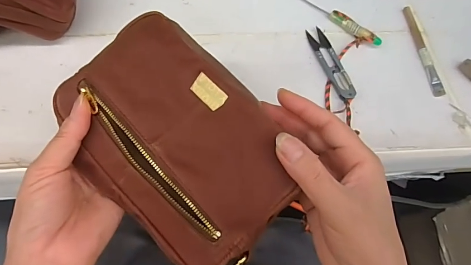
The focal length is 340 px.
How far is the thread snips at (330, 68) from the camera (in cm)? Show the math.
Endpoints: (315, 26), (354, 98)
Real span ≈ 9.3 cm
Span in the image = sqrt((354 - 315)^2 + (98 - 26)^2) = 82 px
Depth = focal length * real span / span in the image = 340 * 9.3 / 82 = 38.6 cm
